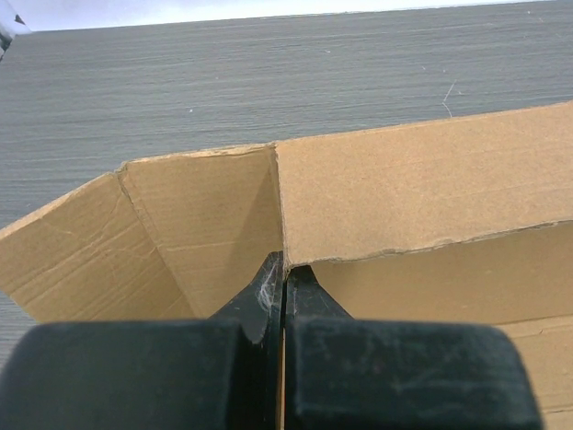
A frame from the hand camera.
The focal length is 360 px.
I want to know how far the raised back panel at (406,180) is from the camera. Approximately 0.128 m
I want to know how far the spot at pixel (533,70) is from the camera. Approximately 0.379 m
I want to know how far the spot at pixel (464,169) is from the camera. Approximately 0.128 m
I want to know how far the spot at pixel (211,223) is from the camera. Approximately 0.173 m
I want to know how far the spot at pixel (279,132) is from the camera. Approximately 0.368 m
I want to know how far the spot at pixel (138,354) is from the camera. Approximately 0.032 m
